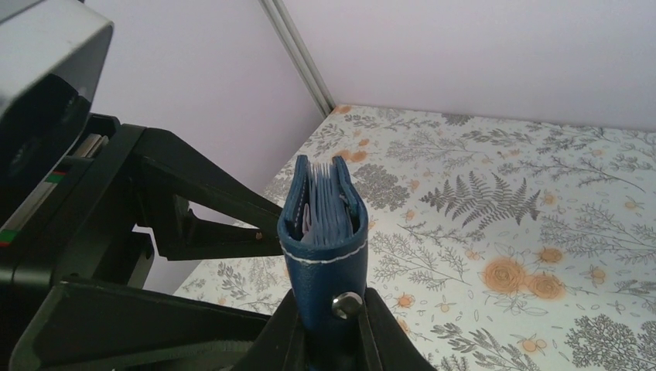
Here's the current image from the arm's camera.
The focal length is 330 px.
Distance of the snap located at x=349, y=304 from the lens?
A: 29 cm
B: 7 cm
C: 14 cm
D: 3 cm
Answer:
B
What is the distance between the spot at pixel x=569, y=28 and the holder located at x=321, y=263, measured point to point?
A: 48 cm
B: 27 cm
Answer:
A
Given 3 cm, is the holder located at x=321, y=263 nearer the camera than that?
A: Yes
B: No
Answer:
B
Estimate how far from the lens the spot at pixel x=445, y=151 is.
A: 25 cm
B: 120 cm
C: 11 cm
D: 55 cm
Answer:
D
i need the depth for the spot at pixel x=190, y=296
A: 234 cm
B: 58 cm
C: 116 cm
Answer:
B
